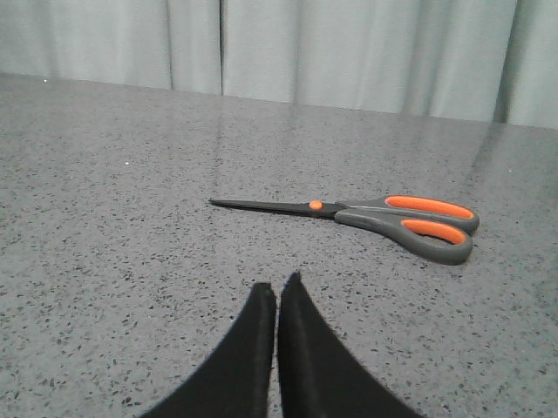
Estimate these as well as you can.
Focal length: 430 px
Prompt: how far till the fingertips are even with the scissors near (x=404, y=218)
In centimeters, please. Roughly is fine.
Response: around 19 centimeters

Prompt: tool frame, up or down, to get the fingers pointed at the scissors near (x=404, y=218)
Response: down

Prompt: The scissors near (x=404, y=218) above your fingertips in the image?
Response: yes

